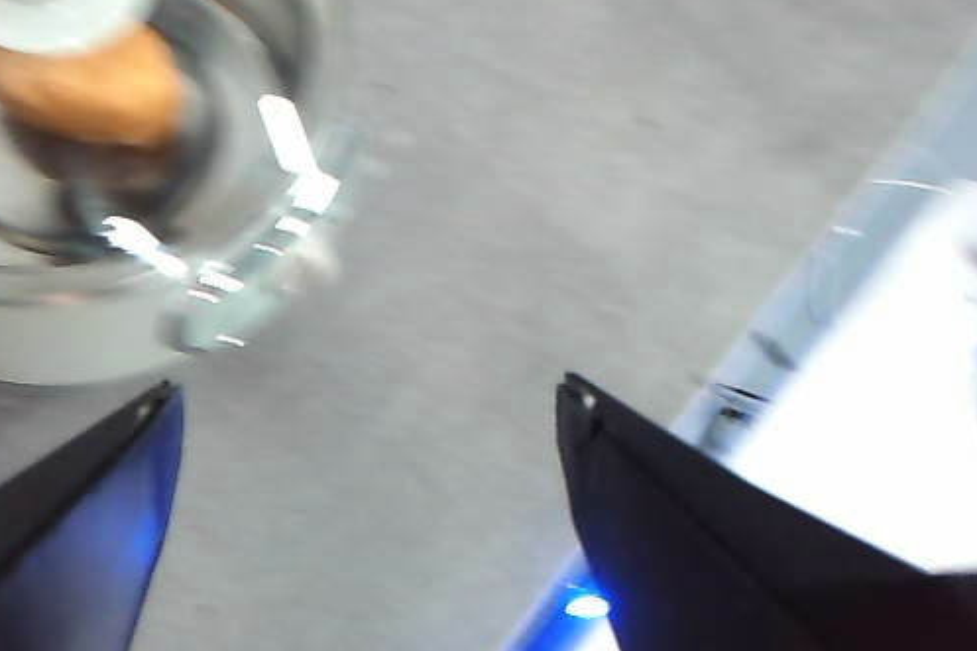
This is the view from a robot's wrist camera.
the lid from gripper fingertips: 0.24 m.
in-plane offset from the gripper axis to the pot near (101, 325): Left by 0.10 m; down by 0.08 m.
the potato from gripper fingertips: 0.29 m.
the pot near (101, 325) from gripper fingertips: 0.23 m.
